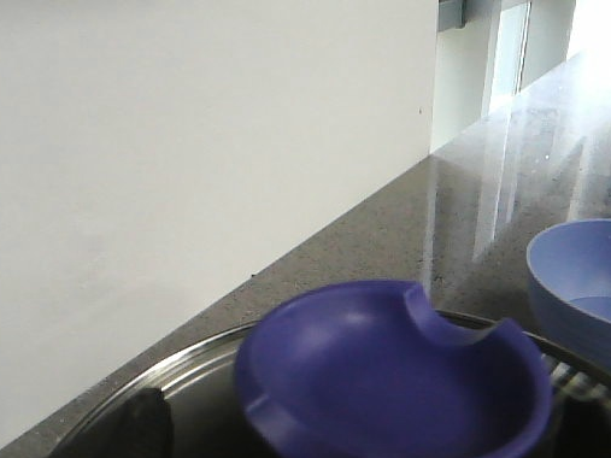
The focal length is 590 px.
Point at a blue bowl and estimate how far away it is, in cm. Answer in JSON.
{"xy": [382, 397], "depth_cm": 12.8}
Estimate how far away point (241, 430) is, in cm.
20.6
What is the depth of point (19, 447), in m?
0.339
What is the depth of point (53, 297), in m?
0.337
